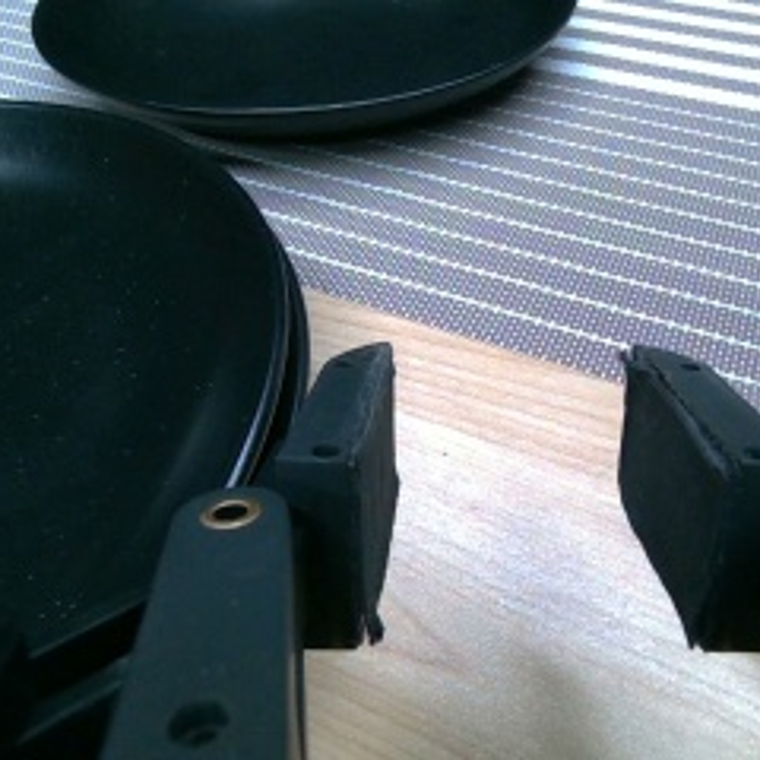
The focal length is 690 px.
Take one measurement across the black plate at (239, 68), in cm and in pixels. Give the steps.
Actual size ≈ 15.7 cm
Edge pixels: (55, 68), (517, 68)
Size in the image = 517 - 55 = 462 px
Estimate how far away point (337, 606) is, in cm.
7.7
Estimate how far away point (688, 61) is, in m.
0.283
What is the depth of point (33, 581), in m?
0.116
